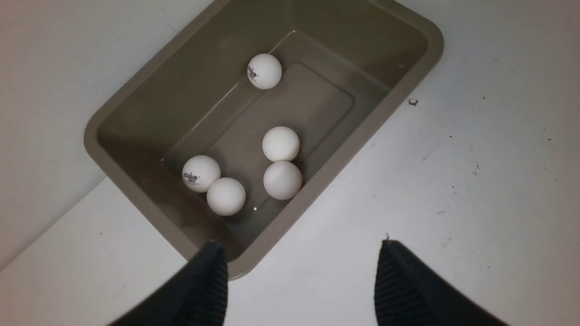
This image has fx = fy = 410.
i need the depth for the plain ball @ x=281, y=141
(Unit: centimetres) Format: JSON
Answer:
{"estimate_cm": 42.4}
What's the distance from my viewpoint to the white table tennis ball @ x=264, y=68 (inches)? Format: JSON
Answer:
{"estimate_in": 18.0}
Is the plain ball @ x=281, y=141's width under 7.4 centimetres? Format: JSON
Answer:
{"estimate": true}
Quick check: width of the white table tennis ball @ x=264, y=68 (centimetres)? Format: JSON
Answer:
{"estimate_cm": 3.9}
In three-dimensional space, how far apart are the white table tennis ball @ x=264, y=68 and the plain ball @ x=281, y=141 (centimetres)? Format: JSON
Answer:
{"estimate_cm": 9.3}
